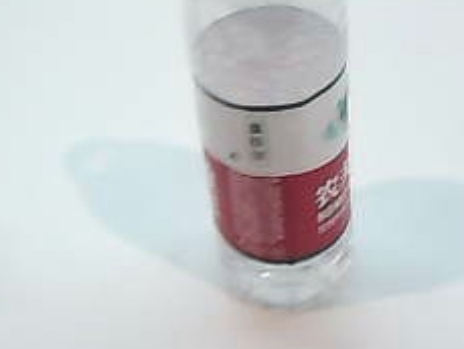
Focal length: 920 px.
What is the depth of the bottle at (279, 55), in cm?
34.6
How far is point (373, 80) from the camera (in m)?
0.542
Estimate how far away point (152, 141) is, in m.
0.522
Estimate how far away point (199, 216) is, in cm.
47.3
